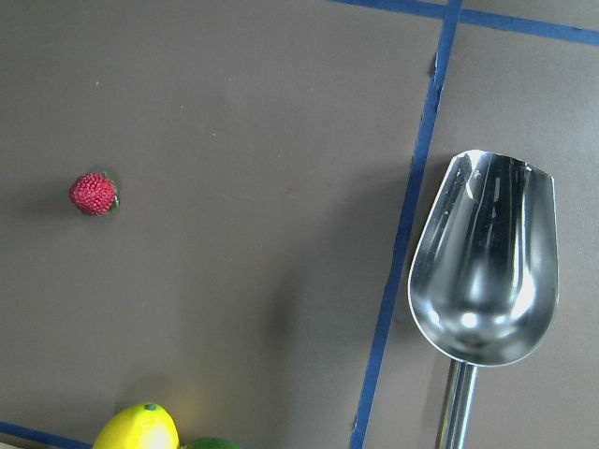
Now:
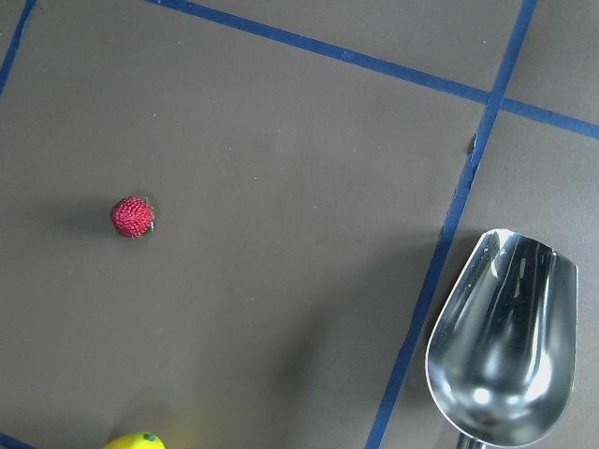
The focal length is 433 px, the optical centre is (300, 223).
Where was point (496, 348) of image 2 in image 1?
[479, 271]
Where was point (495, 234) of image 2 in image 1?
[466, 156]
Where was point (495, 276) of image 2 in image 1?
[471, 199]
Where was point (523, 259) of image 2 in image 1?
[497, 178]
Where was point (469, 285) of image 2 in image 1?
[445, 212]
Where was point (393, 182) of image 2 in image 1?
[356, 118]
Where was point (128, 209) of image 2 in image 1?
[87, 186]
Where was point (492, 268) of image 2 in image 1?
[468, 192]
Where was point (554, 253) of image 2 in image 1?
[528, 168]
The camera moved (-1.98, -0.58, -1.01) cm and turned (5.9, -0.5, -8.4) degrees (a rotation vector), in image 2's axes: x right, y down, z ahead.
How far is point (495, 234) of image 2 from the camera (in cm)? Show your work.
In image 1: (466, 156)
Lens distortion: small
With the camera's turn undone = (466, 156) rotated by (-5.9, 0.5, 8.4) degrees = (474, 226)
Disparity in x = 474 - 495 = -21 px
Pixels from centre = 474 - 300 = 174 px
Depth = (focal length × move right - pixels from centre × move ahead) / disparity = (433 × (-1.98) - 174 × (-1.01)) / (-21) = (-857.34 - (-175.74)) / (-21) = -681.6 / (-21) = 32.5 cm
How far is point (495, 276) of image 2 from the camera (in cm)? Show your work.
In image 1: (471, 199)
Lens distortion: small
With the camera's turn undone = (471, 199) rotated by (-5.9, 0.5, 8.4) degrees = (474, 269)
Disparity in x = 474 - 495 = -21 px
Pixels from centre = 474 - 300 = 174 px
Depth = (focal length × move right - pixels from centre × move ahead) / disparity = (433 × (-1.98) - 174 × (-1.01)) / (-21) = (-857.34 - (-175.74)) / (-21) = -681.6 / (-21) = 32.5 cm
